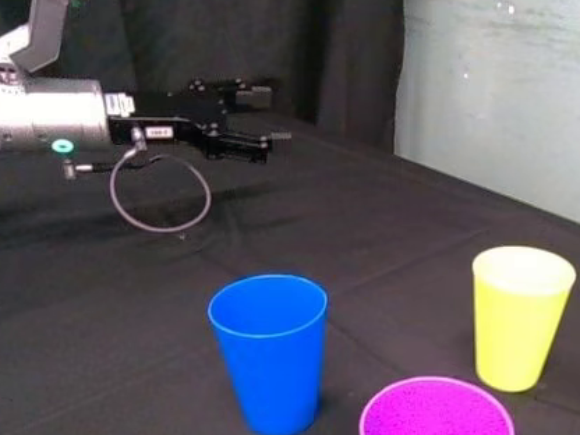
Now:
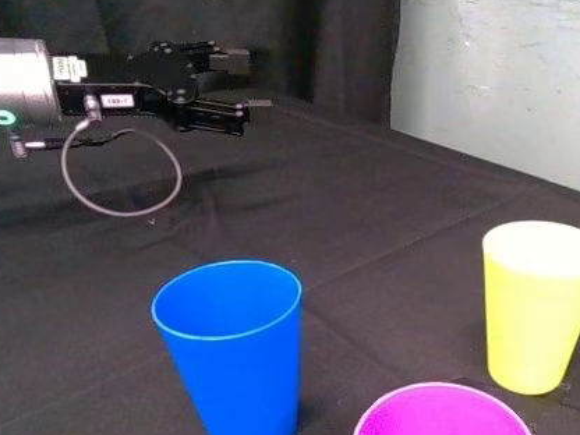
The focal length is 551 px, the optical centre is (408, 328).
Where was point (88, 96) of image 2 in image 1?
[135, 129]
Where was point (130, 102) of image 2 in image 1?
[169, 133]
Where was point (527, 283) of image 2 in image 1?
[508, 298]
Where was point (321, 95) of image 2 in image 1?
[327, 119]
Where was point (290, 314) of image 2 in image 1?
[318, 319]
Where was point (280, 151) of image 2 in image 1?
[294, 173]
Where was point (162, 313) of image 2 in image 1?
[216, 315]
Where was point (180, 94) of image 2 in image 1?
[213, 127]
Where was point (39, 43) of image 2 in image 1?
[96, 83]
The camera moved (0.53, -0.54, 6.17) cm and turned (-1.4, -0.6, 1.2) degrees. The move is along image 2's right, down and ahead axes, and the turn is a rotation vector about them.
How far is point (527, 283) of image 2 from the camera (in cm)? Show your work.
Match in image 1: (508, 298)
Lens distortion: small
Without the rotation = (508, 298) rotated by (1.4, 0.6, -1.2) degrees = (513, 282)
Parallax in x = 513 - 527 = -14 px
Pixels from centre = 513 - 408 = 105 px
Depth = (focal length * move right - pixels from centre * move ahead) / parallax = (551 * 0.53 - 105 * 6.17) / (-14) = (292.03 - 647.85) / (-14) = -355.82 / (-14) = 25.4 cm
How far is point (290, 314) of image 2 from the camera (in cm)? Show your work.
Match in image 1: (318, 319)
Lens distortion: small
Without the rotation = (318, 319) rotated by (1.4, 0.6, -1.2) degrees = (324, 307)
Parallax in x = 324 - 290 = 34 px
Pixels from centre = 324 - 408 = -84 px
Depth = (focal length * move right - pixels from centre * move ahead) / parallax = (551 * 0.53 - (-84) * 6.17) / 34 = (292.03 - (-518.28)) / 34 = 810.31 / 34 = 23.8 cm
